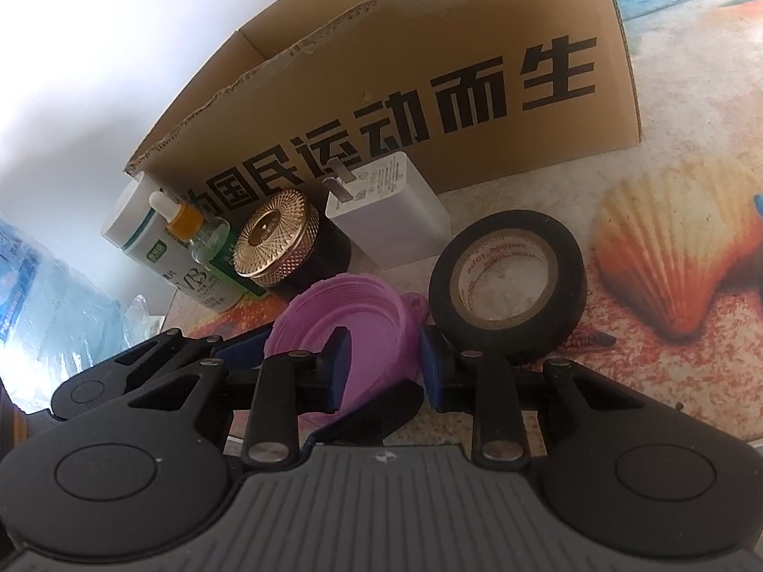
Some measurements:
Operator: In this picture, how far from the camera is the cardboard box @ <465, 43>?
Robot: 136 mm.
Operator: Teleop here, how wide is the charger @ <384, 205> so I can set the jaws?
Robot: 55 mm.
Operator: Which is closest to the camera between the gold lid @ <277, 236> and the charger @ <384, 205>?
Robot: The charger.
